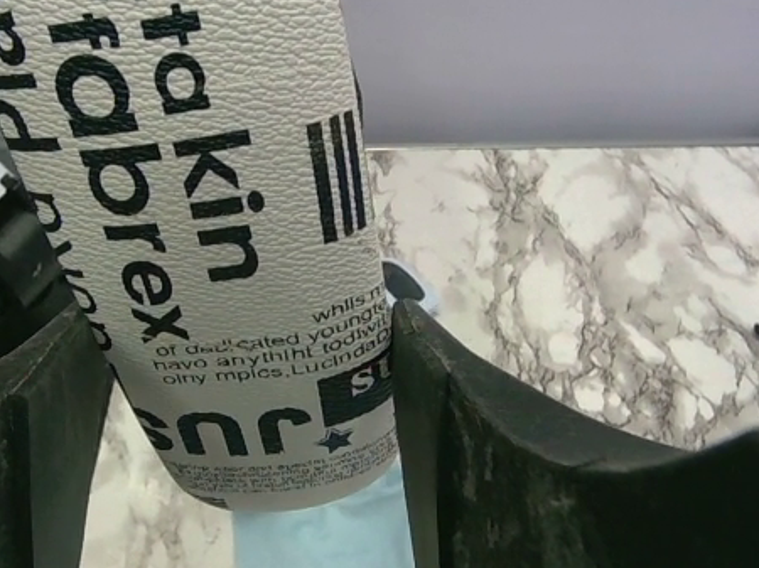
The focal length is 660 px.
To center on the light blue cloth near x=331, y=565, the arm must translate right.
The forward offset of the light blue cloth near x=331, y=565 from the gripper's fingertips along the approach axis is 2.4 centimetres.
